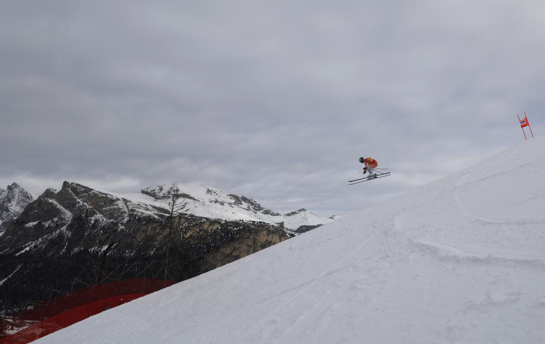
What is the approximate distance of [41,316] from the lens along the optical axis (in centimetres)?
1725

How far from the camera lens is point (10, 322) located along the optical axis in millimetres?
18703

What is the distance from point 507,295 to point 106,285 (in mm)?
20603

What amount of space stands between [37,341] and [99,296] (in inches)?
225

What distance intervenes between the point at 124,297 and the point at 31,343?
184 inches

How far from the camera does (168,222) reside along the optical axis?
74.8 feet

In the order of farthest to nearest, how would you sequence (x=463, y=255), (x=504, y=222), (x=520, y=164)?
(x=520, y=164) > (x=504, y=222) > (x=463, y=255)

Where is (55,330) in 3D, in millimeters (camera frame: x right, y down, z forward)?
(-9988, 7275, 13062)

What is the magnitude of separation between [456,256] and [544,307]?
2508mm

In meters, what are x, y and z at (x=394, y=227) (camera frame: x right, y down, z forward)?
(4.42, 2.00, 10.30)

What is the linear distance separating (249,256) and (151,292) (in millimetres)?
5658

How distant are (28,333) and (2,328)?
410 inches

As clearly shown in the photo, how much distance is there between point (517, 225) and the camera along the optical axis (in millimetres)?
7129

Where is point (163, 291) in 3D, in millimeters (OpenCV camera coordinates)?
(-5230, 5731, 13609)

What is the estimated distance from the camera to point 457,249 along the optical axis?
6719 mm

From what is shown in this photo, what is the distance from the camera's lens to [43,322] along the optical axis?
42.7ft

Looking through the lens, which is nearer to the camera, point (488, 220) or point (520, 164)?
point (488, 220)

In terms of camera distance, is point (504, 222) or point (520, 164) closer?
point (504, 222)

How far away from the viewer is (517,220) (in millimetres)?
7418

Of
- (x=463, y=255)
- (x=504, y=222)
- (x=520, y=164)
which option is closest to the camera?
(x=463, y=255)

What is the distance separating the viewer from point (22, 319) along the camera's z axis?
15.4 m

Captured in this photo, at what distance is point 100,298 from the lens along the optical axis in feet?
55.1
